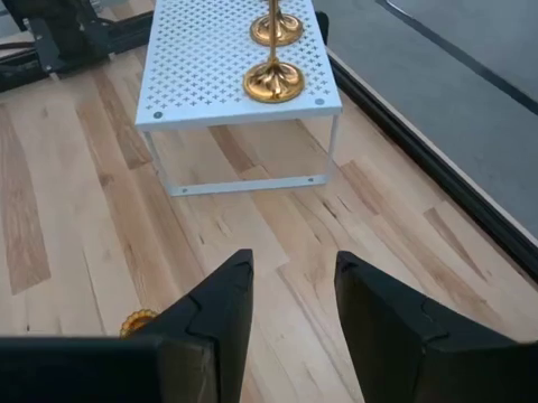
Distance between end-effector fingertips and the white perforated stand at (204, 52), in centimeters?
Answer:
40.0 centimeters.
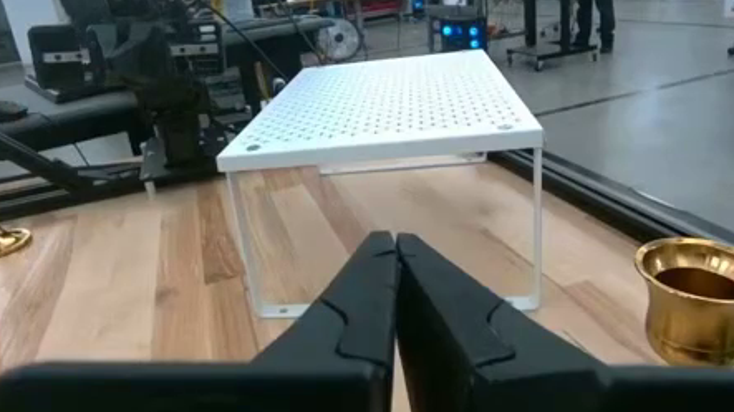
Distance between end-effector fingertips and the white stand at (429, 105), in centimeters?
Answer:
33.3 centimeters.
